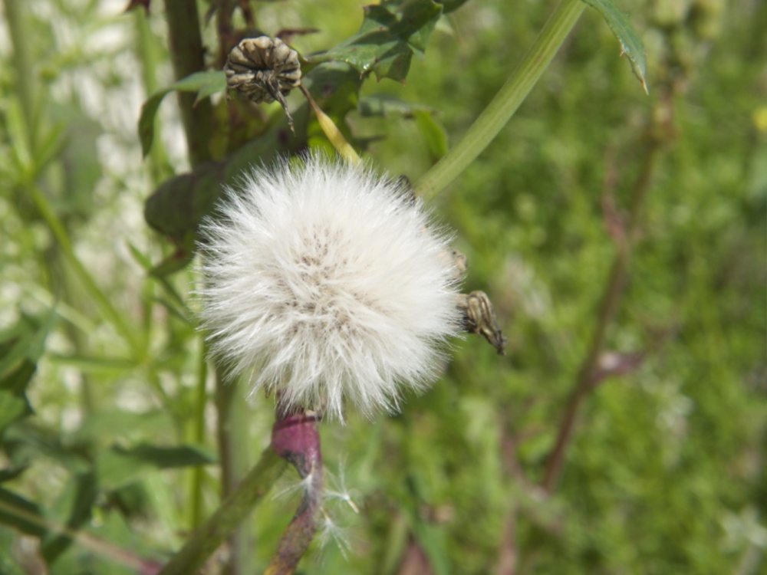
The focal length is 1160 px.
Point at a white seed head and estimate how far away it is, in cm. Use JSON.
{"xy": [327, 286], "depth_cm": 12.5}
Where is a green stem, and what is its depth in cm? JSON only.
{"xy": [199, 437], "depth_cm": 18.9}
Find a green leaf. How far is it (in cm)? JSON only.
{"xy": [145, 462], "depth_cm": 17.1}
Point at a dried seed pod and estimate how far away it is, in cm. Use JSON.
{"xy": [263, 70], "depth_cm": 12.0}
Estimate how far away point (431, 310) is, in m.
0.12
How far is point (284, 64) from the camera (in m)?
0.12
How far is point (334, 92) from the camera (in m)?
0.13
